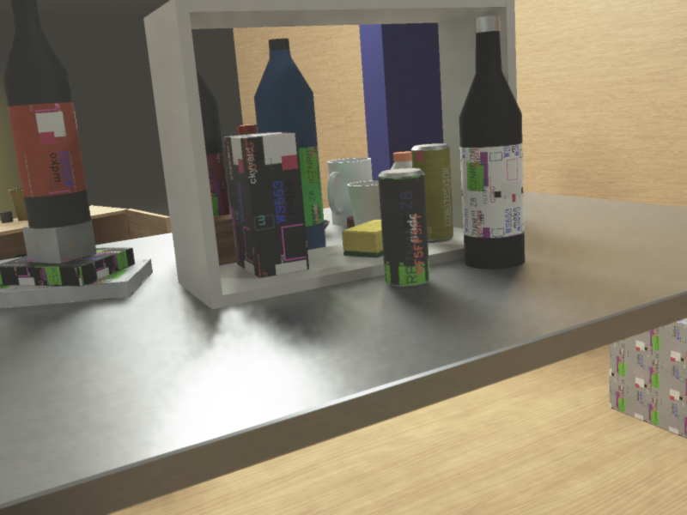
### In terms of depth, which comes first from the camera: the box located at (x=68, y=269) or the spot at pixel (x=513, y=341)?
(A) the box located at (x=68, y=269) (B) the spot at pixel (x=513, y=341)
B

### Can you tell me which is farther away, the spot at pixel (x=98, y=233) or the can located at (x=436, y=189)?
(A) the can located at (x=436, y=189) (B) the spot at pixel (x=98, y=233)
B

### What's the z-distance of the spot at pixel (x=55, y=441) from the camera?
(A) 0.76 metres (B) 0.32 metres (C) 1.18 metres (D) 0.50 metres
D

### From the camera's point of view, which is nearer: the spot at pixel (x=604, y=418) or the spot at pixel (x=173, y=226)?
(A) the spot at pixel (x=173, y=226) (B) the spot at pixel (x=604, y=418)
A

